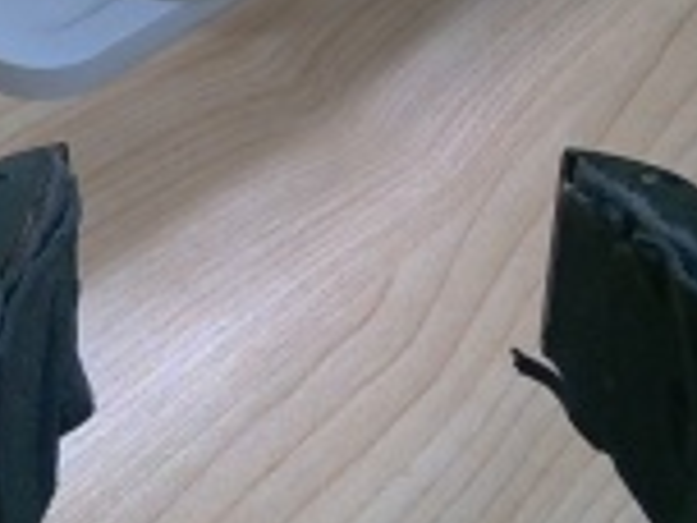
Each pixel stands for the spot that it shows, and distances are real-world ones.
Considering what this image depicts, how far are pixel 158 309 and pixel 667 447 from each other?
128 mm

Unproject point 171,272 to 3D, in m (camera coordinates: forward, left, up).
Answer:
(0.203, 0.037, -0.002)

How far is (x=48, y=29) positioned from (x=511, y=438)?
130 millimetres

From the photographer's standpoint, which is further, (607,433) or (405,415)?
(405,415)

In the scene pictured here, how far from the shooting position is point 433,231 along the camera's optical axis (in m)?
0.230

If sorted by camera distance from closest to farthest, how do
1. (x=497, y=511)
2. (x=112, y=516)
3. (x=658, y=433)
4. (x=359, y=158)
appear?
1. (x=658, y=433)
2. (x=112, y=516)
3. (x=497, y=511)
4. (x=359, y=158)

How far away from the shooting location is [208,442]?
7.57 inches

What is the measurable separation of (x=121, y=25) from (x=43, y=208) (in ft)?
0.424

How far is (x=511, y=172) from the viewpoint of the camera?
0.244m

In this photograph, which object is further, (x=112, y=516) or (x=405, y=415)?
(x=405, y=415)

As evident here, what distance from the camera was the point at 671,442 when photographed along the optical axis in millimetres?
87

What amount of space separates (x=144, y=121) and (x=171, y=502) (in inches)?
3.23

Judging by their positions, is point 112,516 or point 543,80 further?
point 543,80

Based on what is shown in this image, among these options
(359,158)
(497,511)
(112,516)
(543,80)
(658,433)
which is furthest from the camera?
(543,80)

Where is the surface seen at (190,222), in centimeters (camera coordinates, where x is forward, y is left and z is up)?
(20.9, 3.4, 0.8)

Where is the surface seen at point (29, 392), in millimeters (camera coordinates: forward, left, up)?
(83, 27, -11)

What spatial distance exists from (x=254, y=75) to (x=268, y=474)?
0.092 metres

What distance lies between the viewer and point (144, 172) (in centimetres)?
21.0

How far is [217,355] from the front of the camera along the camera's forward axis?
0.655ft

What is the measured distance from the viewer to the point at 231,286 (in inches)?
8.14

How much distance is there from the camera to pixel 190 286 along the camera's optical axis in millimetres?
203

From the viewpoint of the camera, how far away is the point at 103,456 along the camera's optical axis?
184 millimetres

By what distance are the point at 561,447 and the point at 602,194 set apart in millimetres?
130
